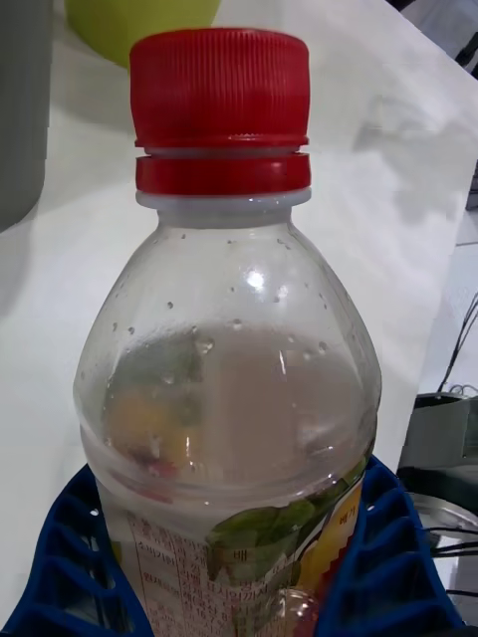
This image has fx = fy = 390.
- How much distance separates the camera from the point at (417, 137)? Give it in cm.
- 61.3 centimeters
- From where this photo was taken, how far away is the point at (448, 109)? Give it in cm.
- 67.6 centimeters
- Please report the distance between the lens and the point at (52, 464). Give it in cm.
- 28.9 centimeters
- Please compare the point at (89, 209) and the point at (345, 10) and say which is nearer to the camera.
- The point at (89, 209)
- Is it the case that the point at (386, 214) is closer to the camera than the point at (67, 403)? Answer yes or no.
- No
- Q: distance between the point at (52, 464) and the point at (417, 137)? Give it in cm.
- 66.3 centimeters
